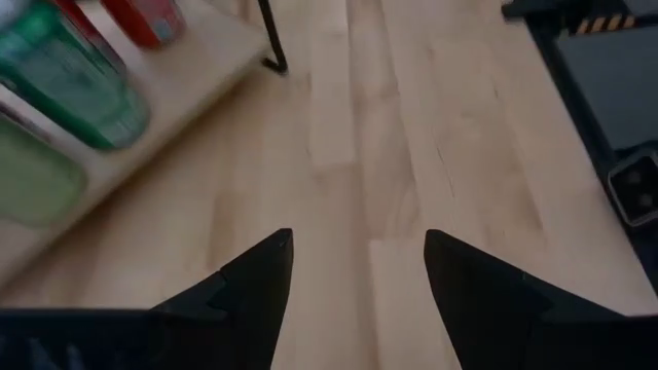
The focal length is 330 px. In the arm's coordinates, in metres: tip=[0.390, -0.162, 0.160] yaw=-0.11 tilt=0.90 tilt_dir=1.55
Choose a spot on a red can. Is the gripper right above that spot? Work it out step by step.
Red can: at (149, 20)
Spot straight below the gripper: (372, 327)
Error right in the picture ≈ -0.203 m
Error up in the picture ≈ 0.279 m
Picture right, in the arm's axes = (cos(yaw), sin(yaw)) = (cos(-0.11), sin(-0.11)) = (0.994, -0.110)
Picture up, in the arm's axes = (-sin(yaw), cos(yaw)) = (0.110, 0.994)
Move = error right × picture right + error up × picture up = -0.203 × (0.994, -0.110) + 0.279 × (0.110, 0.994) = (-0.171, 0.300) m
Target = tip + move = (0.390, -0.162) + (-0.171, 0.300) = (0.219, 0.138) m
Length of the move = √((-0.171)² + 0.300²) = 0.345 m
Lined up (within 0.02 m)? 0.345 ≥ 0.02, so no
